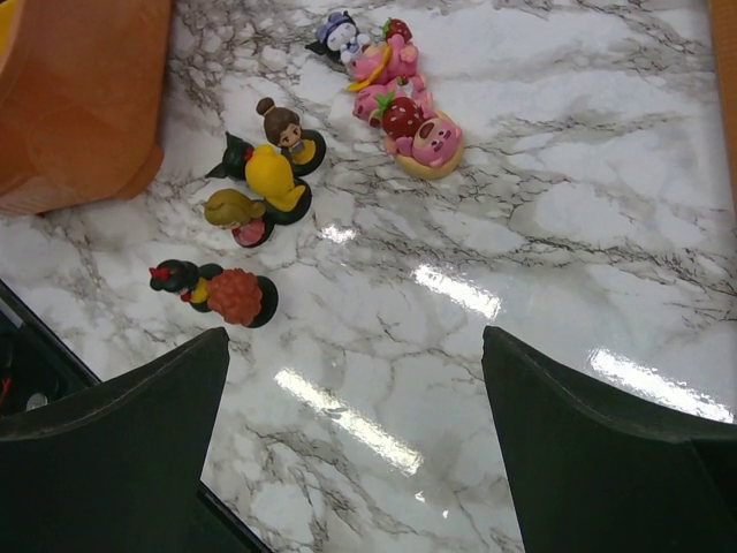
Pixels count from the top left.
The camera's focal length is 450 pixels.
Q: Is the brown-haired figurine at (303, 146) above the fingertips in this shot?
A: Yep.
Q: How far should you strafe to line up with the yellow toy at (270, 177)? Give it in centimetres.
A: 7.3 to the left
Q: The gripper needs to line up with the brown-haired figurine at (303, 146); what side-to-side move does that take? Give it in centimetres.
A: 5.2 to the left
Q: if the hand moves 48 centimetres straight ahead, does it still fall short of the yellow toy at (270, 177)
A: Nope.
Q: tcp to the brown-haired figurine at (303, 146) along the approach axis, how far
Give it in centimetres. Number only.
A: 26.2
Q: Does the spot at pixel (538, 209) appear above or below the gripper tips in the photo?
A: Above.
